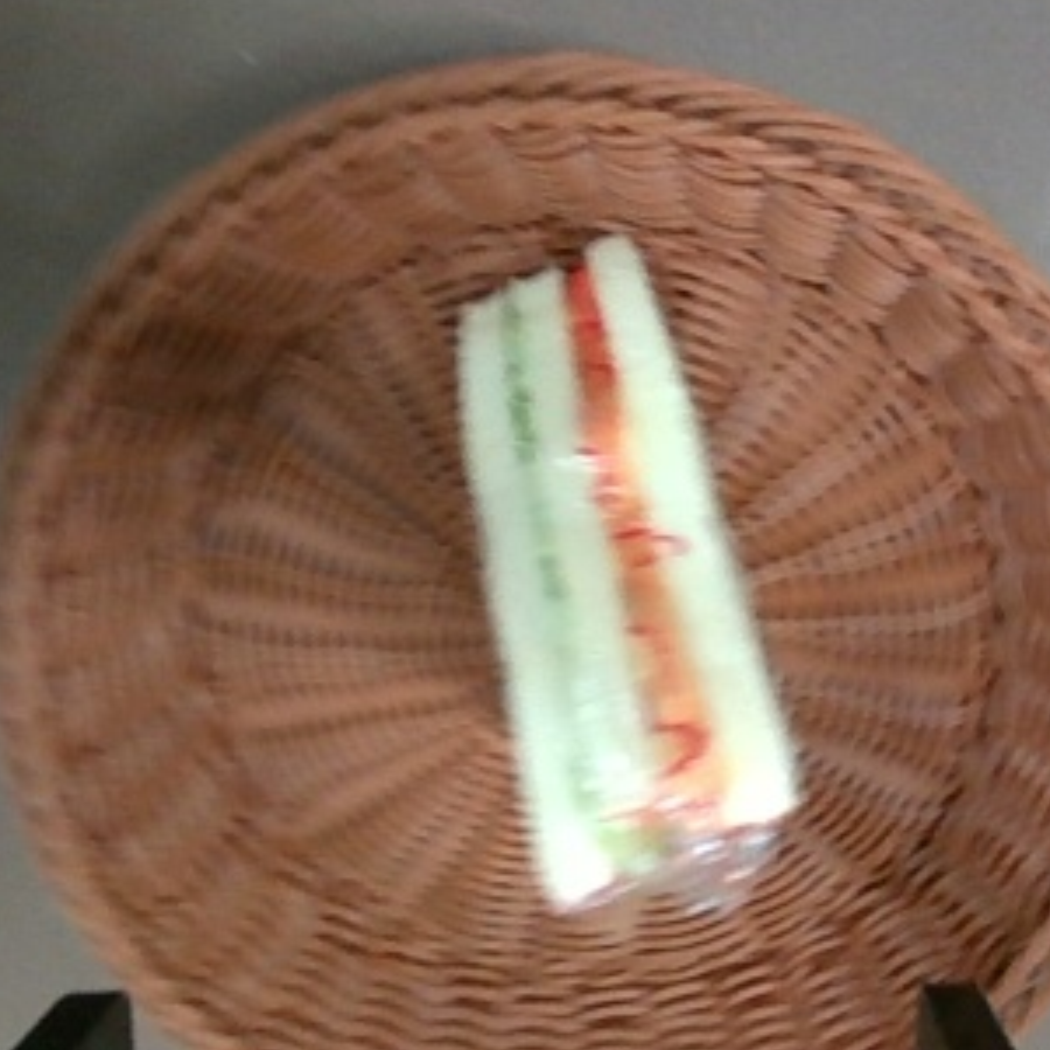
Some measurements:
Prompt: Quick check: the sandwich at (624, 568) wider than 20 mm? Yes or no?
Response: yes

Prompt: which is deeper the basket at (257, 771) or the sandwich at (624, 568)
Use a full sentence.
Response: As for the basket at (257, 771) and the sandwich at (624, 568), the farther away is the basket.

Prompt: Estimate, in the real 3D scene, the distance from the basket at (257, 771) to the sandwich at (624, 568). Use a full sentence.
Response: From the basket at (257, 771) to the sandwich at (624, 568) it is 6.4 in.

